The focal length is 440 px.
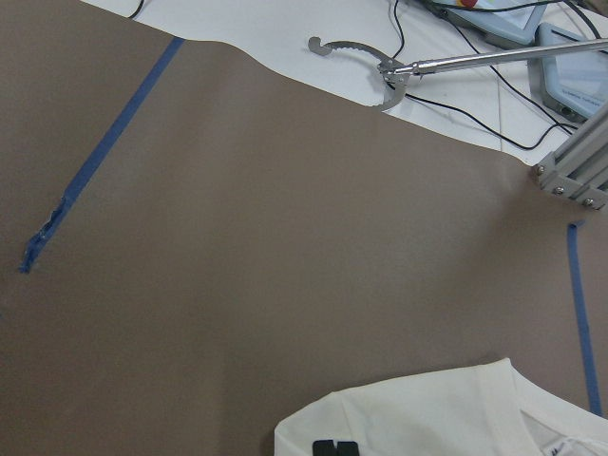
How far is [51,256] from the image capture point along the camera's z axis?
27.6 centimetres

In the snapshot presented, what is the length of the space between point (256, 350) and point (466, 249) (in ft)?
0.64

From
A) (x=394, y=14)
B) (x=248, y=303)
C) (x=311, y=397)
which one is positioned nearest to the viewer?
(x=311, y=397)

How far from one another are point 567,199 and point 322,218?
252mm

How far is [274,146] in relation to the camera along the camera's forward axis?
1.215 feet

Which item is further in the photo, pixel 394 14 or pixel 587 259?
pixel 394 14

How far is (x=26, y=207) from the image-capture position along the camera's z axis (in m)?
0.29

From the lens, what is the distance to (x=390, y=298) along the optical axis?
32.2 cm

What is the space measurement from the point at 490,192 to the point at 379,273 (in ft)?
0.51

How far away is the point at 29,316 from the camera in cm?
25.4

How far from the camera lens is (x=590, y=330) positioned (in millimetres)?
353

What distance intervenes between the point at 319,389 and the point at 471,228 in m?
0.20

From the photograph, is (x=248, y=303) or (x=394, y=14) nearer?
(x=248, y=303)

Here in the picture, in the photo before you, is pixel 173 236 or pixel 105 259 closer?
pixel 105 259

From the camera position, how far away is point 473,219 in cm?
38.4

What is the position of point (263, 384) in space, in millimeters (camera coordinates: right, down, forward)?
(-25, 93, 267)

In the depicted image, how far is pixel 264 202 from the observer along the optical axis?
0.34m

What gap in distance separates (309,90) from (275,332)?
0.789ft

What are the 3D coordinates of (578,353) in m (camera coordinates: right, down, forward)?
(0.210, 0.095, 0.338)

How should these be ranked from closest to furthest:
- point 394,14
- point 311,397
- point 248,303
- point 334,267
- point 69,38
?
point 311,397, point 248,303, point 334,267, point 69,38, point 394,14

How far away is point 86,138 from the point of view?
32.8 cm

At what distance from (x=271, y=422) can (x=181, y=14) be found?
54.6cm

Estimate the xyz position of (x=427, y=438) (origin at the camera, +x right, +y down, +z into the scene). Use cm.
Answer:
(7.6, 12.9, 27.4)
